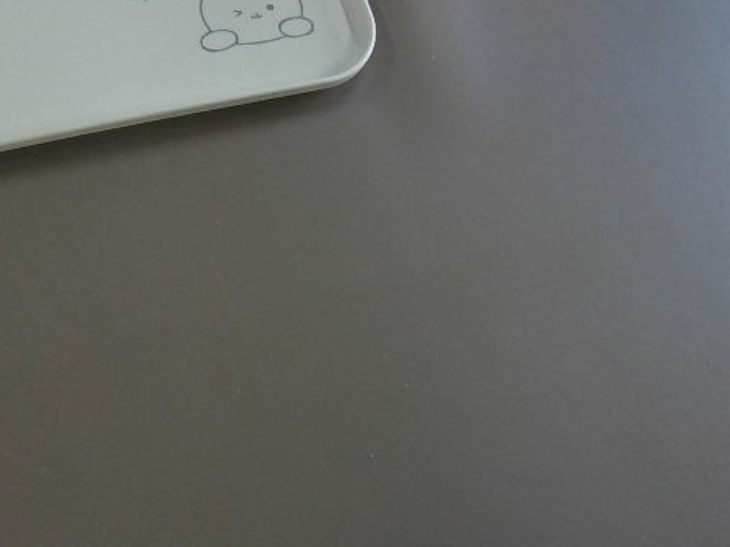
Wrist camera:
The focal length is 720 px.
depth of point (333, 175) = 362 millimeters
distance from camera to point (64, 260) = 326 millimeters
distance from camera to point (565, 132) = 394 millimeters
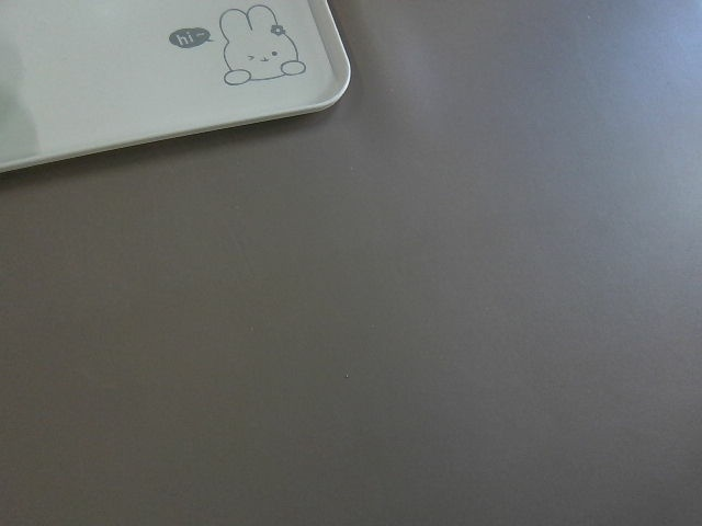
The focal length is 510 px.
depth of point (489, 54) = 412 millimeters
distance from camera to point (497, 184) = 382 millimeters
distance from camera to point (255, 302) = 323 millimeters
